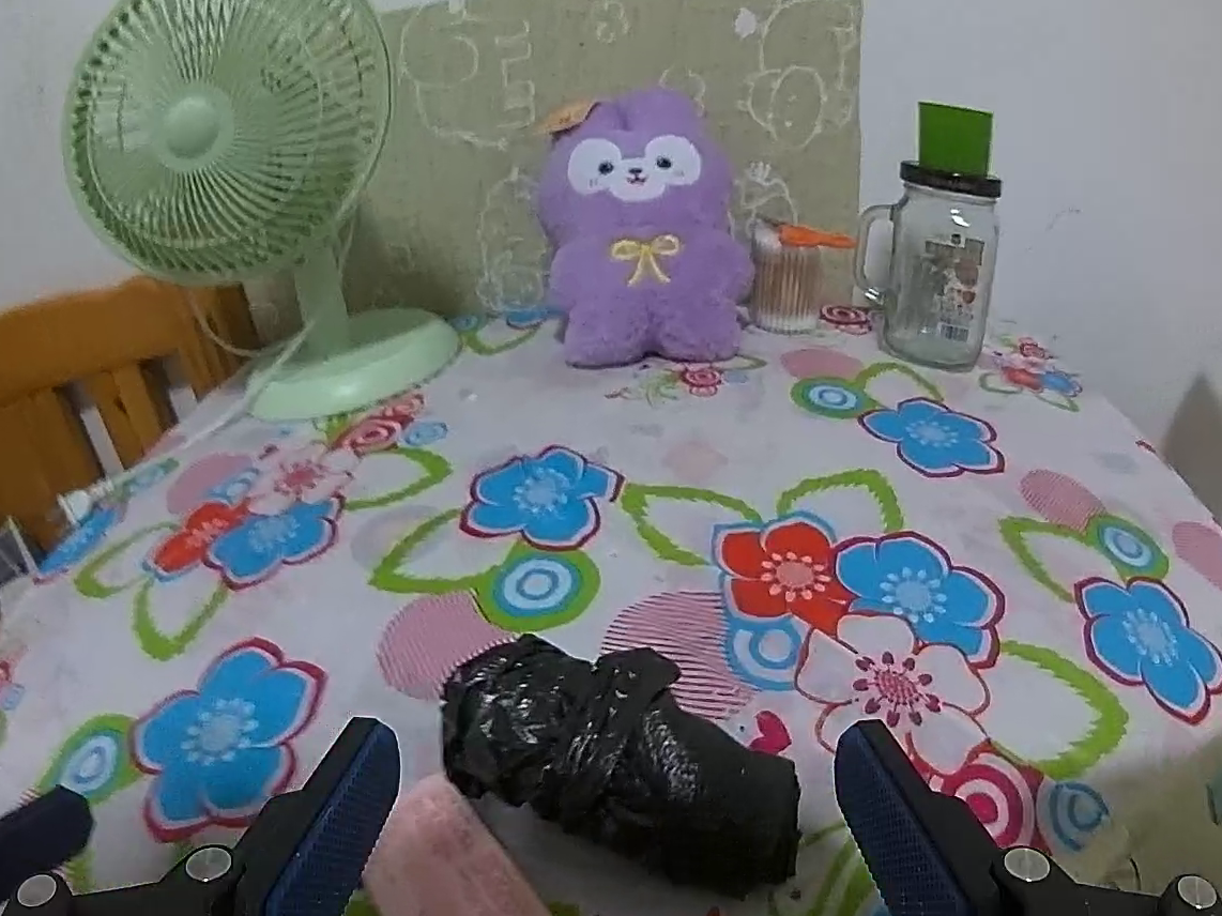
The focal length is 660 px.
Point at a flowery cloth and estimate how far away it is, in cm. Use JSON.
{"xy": [535, 506], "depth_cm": 30.8}
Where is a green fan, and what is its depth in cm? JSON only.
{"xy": [237, 141], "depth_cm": 26.1}
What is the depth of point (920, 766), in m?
0.185
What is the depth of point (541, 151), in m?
0.465
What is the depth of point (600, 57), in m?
0.413
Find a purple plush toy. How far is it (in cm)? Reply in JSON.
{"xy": [642, 239], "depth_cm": 39.2}
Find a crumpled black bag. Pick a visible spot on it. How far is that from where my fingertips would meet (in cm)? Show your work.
Where the fingertips would meet: at (620, 735), depth ≈ 12.9 cm
Crumpled black bag: at (621, 773), depth ≈ 16.3 cm
Ahead = object depth − fingertip depth = 16.3 − 12.9 = 3.4 cm
Right of the fingertips ≈ 0.0 cm
Down from the fingertips ≈ 2.0 cm
Total distance = √(ahead² + right² + down²) = √(3.4² + 0.0² + 2.0²) = 3.9 cm
